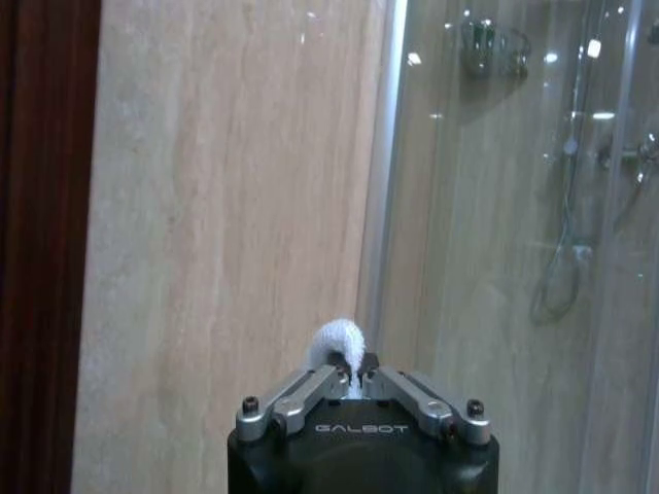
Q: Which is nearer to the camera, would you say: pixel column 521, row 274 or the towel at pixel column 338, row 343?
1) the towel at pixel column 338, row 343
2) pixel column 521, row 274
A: 1)
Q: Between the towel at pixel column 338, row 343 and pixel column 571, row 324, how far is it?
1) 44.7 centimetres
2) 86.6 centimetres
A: 1)
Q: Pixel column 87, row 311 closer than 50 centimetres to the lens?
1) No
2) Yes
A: 2)
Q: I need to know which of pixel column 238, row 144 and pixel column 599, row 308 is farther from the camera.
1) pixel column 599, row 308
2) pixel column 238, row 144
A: 1)
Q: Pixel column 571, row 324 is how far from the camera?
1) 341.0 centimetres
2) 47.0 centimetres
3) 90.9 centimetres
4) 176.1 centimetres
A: 2)
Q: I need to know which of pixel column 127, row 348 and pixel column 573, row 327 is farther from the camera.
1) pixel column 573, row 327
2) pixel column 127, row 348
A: 1)
